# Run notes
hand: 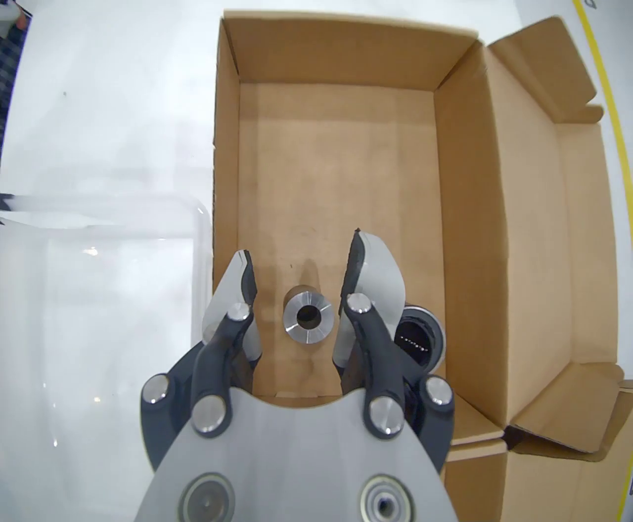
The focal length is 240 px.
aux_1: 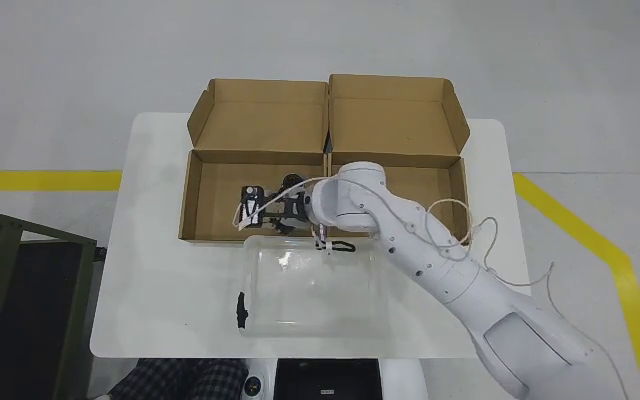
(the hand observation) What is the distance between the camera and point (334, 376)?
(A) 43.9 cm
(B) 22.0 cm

B

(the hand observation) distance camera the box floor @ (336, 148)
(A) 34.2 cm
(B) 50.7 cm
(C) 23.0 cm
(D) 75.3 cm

C

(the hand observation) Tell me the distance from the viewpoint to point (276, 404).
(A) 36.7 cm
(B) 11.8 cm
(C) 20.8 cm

C

